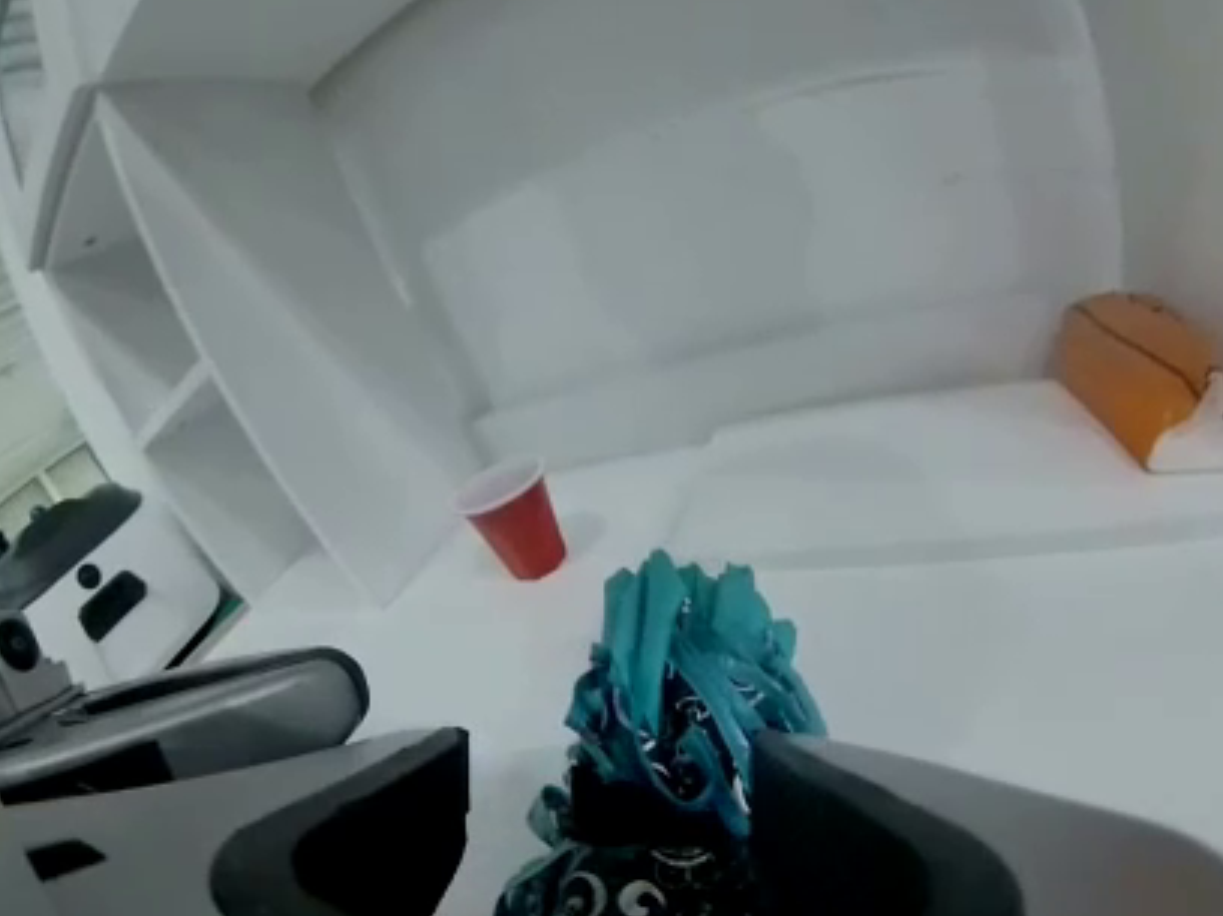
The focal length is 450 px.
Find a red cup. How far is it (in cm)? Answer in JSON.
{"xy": [515, 521], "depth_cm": 32.8}
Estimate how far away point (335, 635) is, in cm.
40.7
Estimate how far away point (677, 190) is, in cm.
34.6
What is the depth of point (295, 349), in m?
0.351
